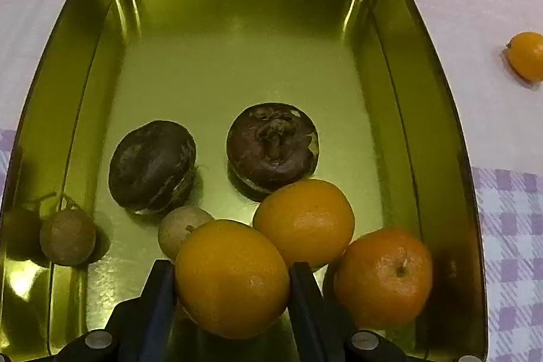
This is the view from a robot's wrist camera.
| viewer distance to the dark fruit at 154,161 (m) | 0.14 |
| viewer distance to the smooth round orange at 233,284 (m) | 0.10 |
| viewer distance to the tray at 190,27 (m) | 0.20 |
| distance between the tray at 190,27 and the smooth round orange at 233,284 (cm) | 16 |
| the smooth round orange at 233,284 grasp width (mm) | 37 |
